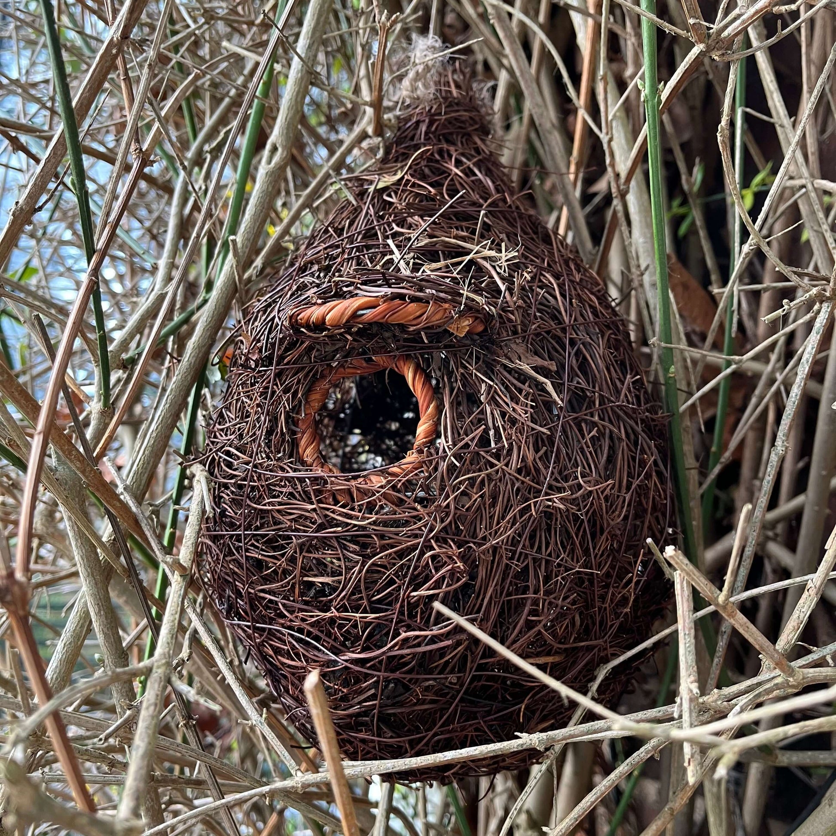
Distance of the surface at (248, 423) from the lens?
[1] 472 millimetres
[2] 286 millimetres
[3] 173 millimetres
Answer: 2
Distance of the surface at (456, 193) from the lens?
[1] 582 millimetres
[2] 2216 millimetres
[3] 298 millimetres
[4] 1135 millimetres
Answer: 3
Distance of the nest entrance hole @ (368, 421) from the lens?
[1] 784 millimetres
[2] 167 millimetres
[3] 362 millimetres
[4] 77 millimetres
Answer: 3
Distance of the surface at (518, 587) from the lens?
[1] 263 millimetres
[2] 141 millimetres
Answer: 1
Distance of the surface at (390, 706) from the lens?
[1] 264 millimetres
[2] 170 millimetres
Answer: 1
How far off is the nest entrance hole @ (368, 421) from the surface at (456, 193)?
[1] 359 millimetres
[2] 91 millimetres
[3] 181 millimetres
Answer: 2
